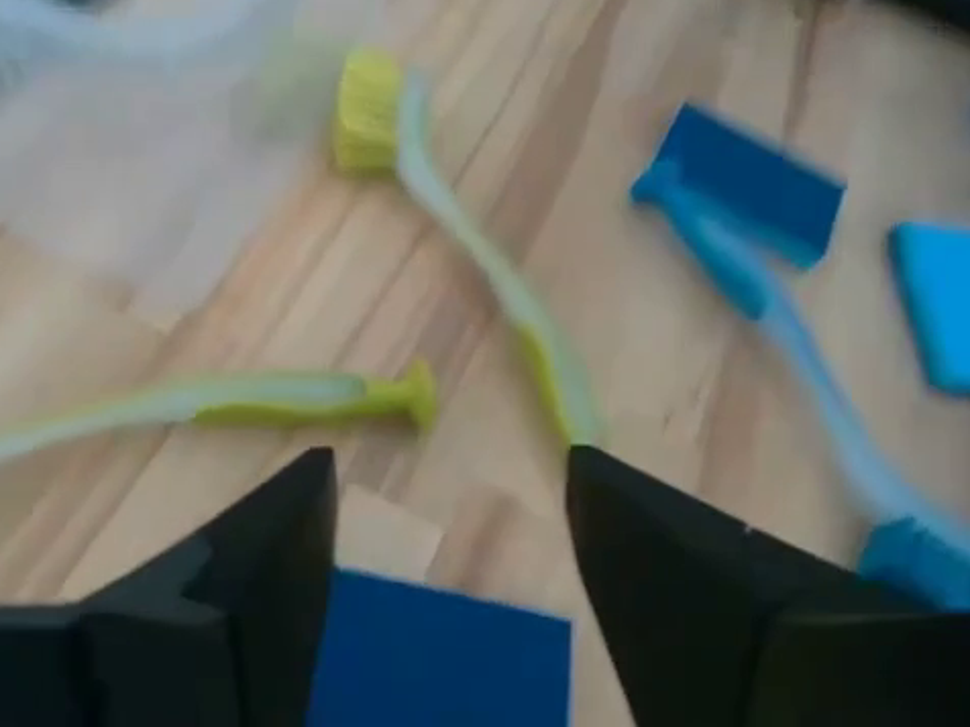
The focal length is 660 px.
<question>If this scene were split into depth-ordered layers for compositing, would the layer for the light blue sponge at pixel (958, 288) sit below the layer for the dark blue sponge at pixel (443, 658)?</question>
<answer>yes</answer>
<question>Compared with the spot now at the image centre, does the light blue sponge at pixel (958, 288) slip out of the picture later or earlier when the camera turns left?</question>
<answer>earlier</answer>
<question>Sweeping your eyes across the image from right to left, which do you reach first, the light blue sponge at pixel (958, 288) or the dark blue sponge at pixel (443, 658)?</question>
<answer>the light blue sponge</answer>
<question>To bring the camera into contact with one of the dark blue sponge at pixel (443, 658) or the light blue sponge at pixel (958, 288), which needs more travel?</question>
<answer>the light blue sponge</answer>
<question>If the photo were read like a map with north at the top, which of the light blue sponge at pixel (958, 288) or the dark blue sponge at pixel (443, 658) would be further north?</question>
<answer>the light blue sponge</answer>
